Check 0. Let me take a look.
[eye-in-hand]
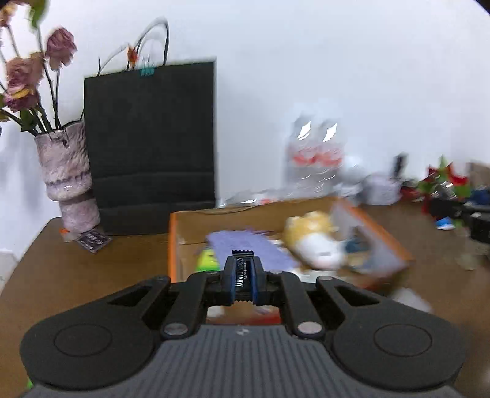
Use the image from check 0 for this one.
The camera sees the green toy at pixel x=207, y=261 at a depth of three hundred forty-four millimetres.
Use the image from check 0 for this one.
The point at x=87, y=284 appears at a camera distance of two hundred ninety-eight millimetres.
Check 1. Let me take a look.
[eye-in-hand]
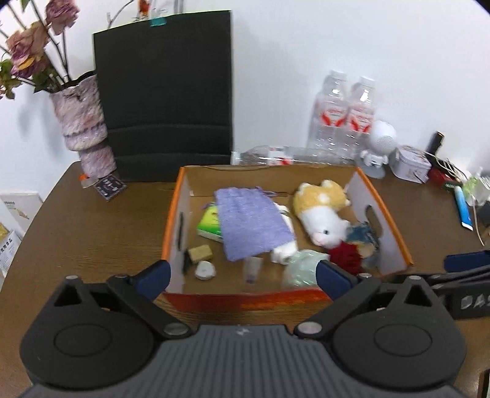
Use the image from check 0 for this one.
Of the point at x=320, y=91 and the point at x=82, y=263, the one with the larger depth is the point at x=320, y=91.
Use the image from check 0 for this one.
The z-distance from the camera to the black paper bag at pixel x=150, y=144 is three hundred sixty-five millimetres.
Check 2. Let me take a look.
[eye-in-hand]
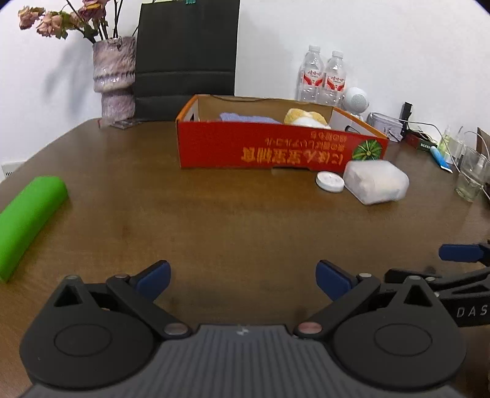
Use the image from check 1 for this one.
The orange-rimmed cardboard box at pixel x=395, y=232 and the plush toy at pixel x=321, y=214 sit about one hundred twenty millimetres from each other.
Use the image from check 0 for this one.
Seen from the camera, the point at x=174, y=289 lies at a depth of eighty-eight millimetres.
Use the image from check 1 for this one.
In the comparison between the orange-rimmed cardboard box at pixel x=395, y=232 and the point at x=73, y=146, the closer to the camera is the orange-rimmed cardboard box at pixel x=395, y=232.
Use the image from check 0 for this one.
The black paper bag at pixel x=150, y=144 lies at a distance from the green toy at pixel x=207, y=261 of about two hundred twenty millimetres.
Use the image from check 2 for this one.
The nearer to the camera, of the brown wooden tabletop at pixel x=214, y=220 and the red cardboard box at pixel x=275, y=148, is the brown wooden tabletop.
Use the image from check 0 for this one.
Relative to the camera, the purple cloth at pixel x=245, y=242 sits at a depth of three hundred seventy-two millimetres.
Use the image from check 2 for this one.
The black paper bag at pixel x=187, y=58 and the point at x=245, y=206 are four hundred twelve millimetres apart.
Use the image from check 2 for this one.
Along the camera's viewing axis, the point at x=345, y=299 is seventy-three millimetres out.
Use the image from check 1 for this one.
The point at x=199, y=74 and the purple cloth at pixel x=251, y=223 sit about two hundred forty-seven millimetres from each other.
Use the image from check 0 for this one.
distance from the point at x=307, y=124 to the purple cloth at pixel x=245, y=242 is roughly three hundred millimetres
